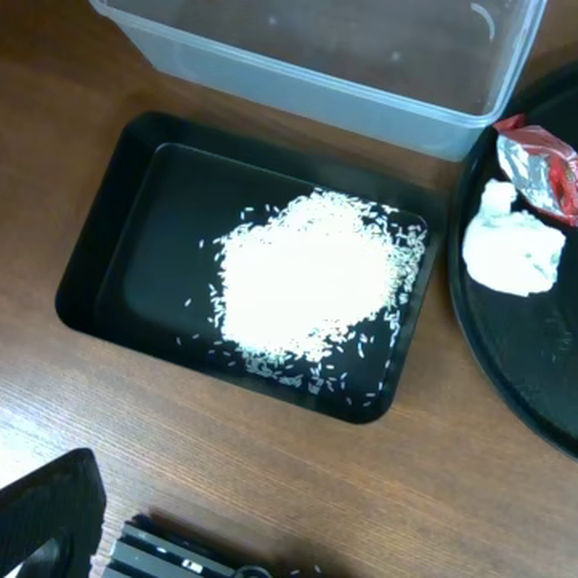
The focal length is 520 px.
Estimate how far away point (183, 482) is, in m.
0.41
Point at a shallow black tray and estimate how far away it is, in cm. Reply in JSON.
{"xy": [191, 174], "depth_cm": 44.9}
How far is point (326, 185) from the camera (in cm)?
44.4
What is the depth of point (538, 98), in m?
0.44
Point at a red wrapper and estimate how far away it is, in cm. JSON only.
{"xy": [541, 162], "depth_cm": 40.8}
